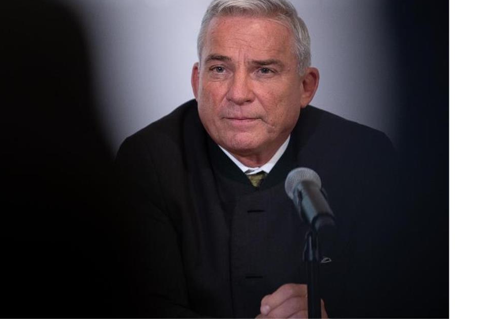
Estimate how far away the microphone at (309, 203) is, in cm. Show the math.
Edges: (297, 167), (319, 231)
Actual size across the view: about 21.3 cm
Apparent size = sqrt((319 - 297)^2 + (231 - 167)^2) = 68 px
Focal length: about 1670 px
Depth = focal length * actual size / apparent size = 1670 * 21.3 / 68 = 523.1 cm
